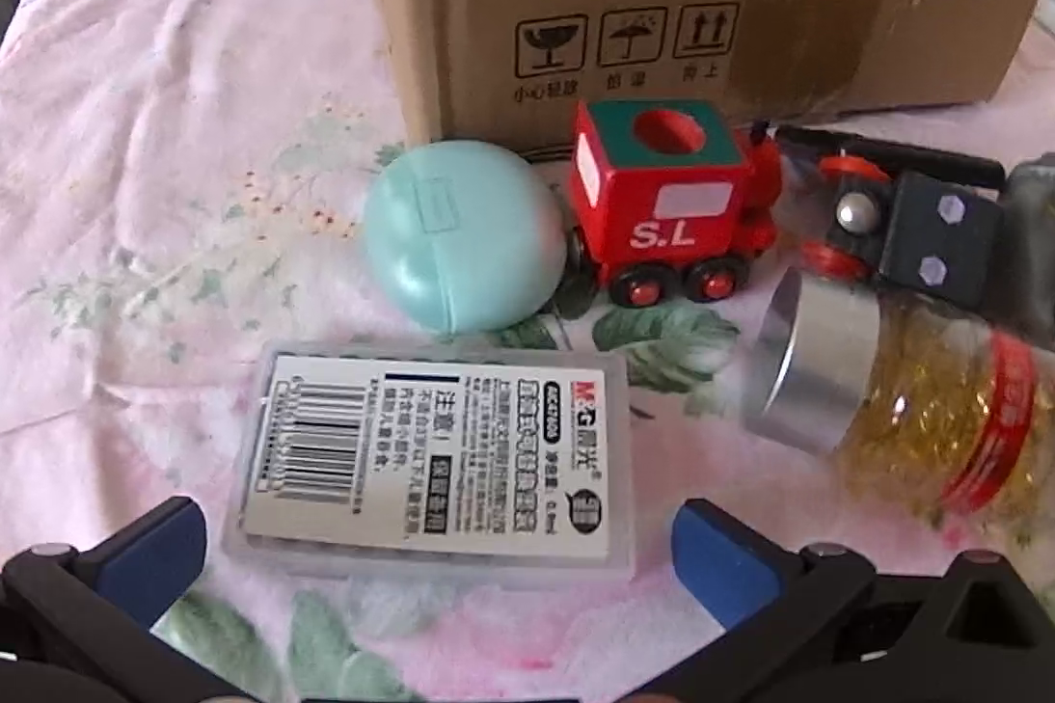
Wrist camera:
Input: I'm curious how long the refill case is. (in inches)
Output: 3 inches.
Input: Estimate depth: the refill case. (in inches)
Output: 6 inches.
